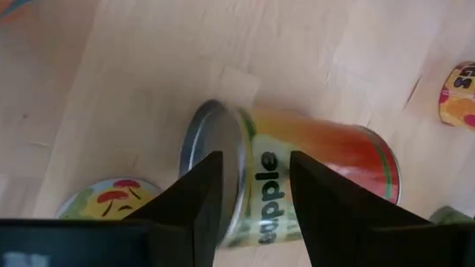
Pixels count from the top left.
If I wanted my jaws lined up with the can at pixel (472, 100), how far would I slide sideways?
Close to 192 mm right.
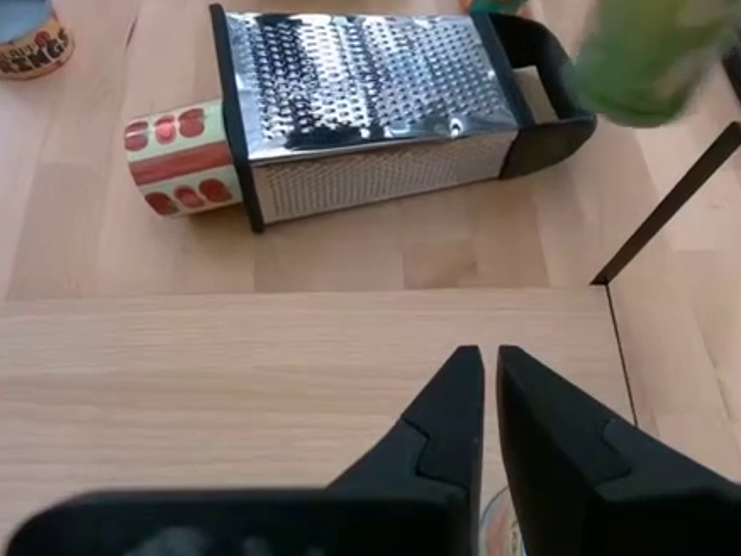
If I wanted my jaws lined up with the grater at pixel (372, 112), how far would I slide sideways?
Close to 52 mm left.
